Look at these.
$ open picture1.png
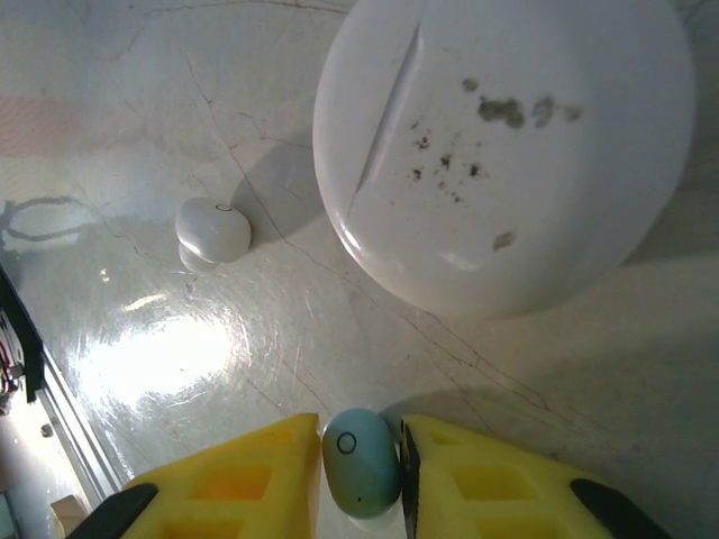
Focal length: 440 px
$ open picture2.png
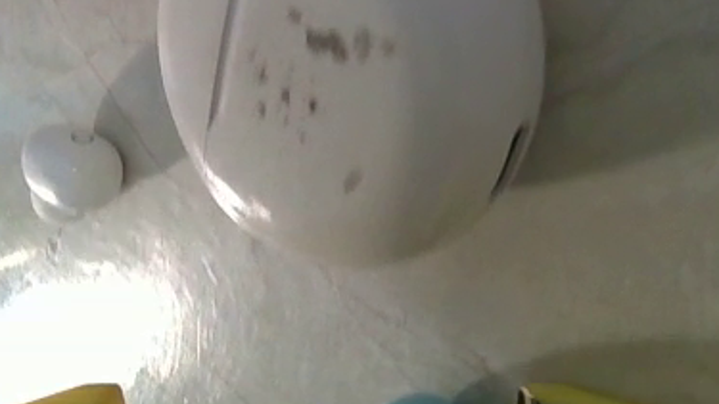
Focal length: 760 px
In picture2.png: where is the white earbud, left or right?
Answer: left
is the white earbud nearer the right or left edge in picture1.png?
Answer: left
